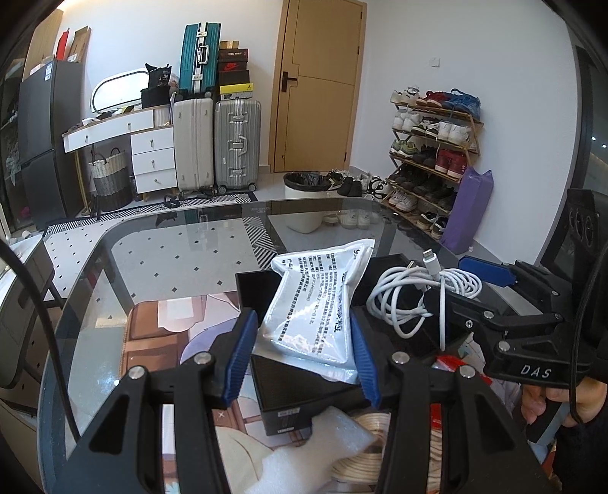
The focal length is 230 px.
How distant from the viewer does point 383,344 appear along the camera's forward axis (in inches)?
3.41

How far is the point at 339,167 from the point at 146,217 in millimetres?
2443

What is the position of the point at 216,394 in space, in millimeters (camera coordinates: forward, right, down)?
(61, -27, 45)

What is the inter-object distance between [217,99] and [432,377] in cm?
190.8

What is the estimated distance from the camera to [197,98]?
4.124 ft

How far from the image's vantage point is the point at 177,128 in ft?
4.30

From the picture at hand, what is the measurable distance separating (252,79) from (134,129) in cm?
113.6

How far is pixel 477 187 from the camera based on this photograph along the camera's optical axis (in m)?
1.01

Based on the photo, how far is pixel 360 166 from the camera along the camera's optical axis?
7.834 ft

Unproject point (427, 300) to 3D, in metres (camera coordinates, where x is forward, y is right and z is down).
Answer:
(0.141, 0.085, 0.033)

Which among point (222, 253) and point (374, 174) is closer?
point (222, 253)

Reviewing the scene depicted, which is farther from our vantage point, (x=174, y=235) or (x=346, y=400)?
(x=174, y=235)

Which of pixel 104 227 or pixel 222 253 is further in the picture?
pixel 104 227

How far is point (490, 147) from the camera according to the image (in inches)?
40.31

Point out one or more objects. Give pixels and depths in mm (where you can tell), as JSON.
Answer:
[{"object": "open black box", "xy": [283, 402]}, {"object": "glass table", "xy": [159, 258]}, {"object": "cable", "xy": [418, 296]}, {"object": "printed mat", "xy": [151, 342], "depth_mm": 193}]

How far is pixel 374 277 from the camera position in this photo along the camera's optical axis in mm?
239

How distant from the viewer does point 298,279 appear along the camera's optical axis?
0.13 meters

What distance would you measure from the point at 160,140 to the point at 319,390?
5.928ft
